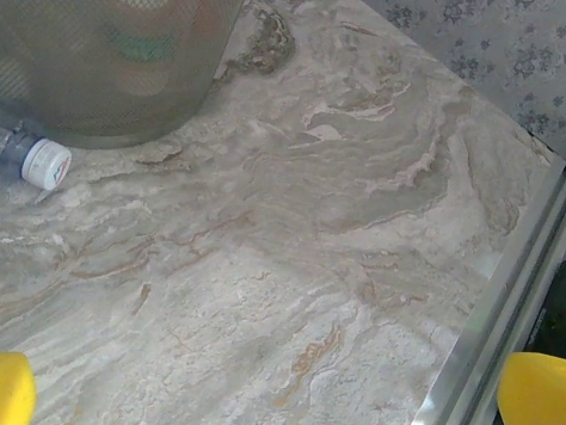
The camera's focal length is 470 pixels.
Q1. Give me the range from the camera to the bin at x=75, y=24.
A1. 275mm

Q2. Distance, please: fingertips to the aluminium rail at x=522, y=310.
A2. 403mm

Q3. Aligning with the bin at x=75, y=24. Lateral correction? Vertical correction?
A3. 112mm to the left and 49mm up

